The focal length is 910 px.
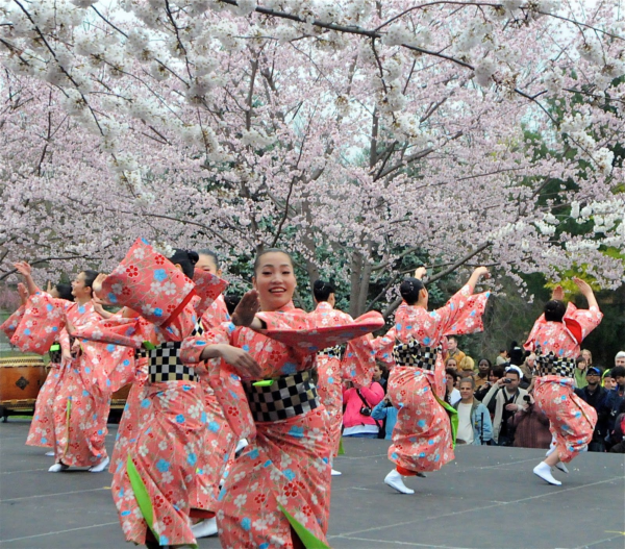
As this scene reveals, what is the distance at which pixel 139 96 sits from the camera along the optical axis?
17.8ft

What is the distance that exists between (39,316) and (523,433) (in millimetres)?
5499

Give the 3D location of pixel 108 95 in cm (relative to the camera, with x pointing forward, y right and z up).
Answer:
(542, -121, 106)

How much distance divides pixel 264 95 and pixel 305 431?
11181 millimetres

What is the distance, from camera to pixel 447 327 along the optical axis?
755 cm

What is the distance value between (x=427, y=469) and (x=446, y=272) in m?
7.13

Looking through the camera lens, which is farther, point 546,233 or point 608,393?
point 546,233

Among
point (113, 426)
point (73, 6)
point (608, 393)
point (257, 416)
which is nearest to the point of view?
point (257, 416)

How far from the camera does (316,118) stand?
44.4 feet

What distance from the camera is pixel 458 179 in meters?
14.6

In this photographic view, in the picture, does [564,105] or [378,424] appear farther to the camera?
[564,105]

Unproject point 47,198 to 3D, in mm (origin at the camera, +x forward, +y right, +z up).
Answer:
(14461, -4198, 1204)

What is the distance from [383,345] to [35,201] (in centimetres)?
988

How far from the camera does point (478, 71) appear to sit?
16.6 feet

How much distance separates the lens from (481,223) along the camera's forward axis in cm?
1448

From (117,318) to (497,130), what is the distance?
33.2 feet

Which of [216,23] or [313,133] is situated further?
[313,133]

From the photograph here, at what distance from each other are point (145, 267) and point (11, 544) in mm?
1941

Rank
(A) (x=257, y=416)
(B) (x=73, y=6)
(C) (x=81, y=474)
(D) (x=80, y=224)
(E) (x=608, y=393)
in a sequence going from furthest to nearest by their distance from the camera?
(D) (x=80, y=224)
(E) (x=608, y=393)
(C) (x=81, y=474)
(B) (x=73, y=6)
(A) (x=257, y=416)

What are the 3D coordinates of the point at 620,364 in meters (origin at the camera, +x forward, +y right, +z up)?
(11.57, 3.90, -1.13)

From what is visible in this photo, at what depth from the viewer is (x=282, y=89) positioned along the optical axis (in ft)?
46.4

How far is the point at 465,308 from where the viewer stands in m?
7.53

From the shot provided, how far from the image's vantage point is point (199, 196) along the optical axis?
45.1 feet
